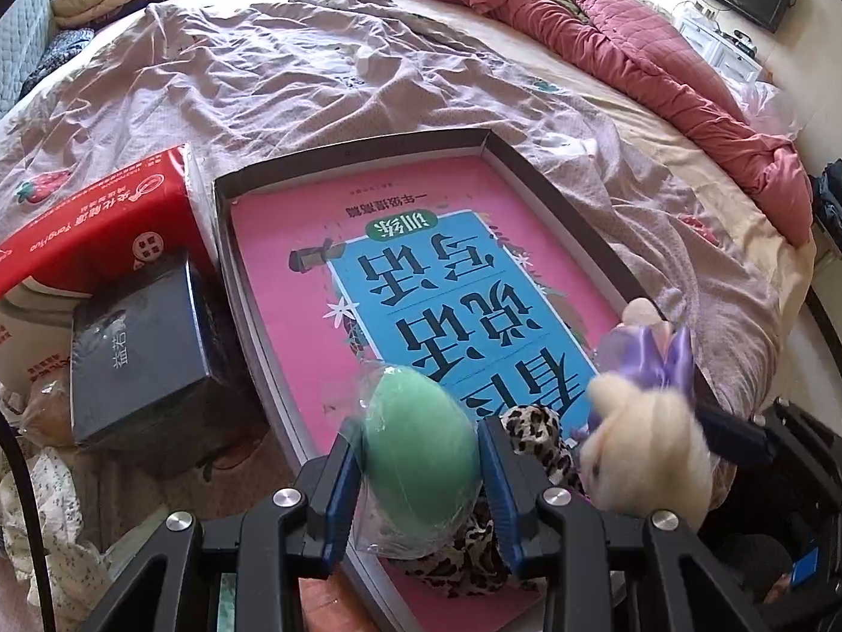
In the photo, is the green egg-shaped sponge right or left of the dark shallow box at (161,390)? Right.
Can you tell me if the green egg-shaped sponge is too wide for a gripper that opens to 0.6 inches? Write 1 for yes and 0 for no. 1
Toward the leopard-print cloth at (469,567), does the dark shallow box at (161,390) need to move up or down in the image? Down.
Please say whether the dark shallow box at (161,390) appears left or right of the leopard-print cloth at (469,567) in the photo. Left.
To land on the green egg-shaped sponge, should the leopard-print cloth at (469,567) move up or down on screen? Up.
